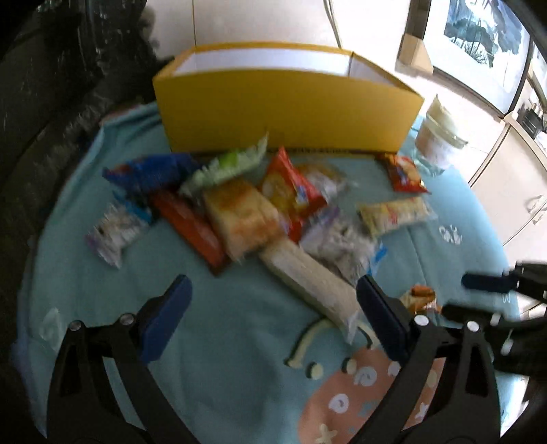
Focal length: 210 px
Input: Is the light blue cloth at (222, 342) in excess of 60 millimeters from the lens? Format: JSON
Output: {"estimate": true}
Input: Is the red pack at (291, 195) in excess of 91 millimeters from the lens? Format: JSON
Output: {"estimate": true}
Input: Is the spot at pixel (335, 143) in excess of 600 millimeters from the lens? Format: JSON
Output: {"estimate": false}
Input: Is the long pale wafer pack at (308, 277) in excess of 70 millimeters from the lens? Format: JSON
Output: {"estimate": true}
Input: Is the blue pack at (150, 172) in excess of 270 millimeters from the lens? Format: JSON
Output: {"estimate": false}
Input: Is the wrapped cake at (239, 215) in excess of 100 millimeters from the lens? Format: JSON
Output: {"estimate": true}
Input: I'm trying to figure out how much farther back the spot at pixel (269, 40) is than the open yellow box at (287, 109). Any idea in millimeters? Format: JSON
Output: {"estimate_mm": 116}
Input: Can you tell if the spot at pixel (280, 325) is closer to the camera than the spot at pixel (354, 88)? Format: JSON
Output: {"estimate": true}
